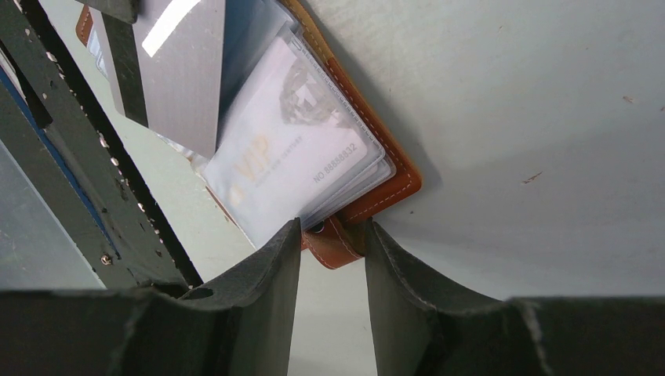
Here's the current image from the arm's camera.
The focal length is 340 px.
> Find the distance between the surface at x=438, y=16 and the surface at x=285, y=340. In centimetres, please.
11.0 cm or so.
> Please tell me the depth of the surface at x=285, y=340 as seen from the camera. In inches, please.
I'd estimate 3.9 in.
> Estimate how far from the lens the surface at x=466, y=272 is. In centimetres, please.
It's 14.3 cm away.
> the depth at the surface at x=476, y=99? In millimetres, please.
Estimated at 112 mm.
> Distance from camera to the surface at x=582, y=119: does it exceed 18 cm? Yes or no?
No
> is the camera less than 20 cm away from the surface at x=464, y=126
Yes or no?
Yes
